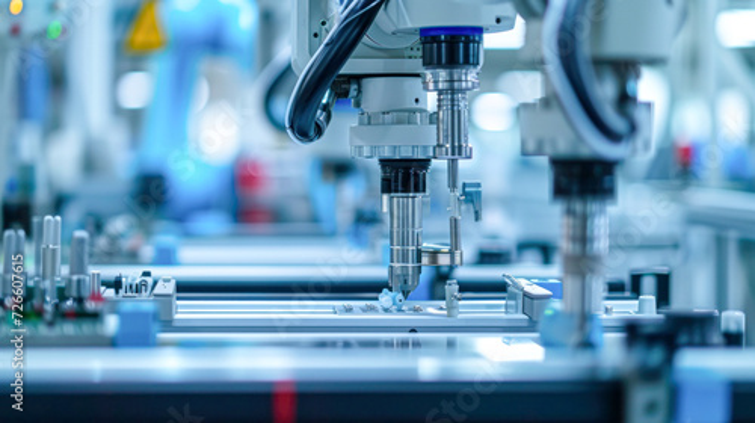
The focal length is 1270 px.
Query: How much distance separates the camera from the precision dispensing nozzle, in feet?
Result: 4.5 ft
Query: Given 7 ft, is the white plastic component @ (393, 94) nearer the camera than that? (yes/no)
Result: Yes
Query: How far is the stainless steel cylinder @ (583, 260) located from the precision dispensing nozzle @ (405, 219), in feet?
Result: 1.1 ft
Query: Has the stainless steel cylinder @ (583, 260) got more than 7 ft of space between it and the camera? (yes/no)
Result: No
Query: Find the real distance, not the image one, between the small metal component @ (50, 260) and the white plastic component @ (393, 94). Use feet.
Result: 1.3 ft
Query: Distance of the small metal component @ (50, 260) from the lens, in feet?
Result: 4.3 ft
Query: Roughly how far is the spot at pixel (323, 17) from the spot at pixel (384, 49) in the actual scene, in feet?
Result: 0.3 ft
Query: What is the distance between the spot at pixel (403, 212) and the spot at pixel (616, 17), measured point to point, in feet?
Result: 1.3 ft
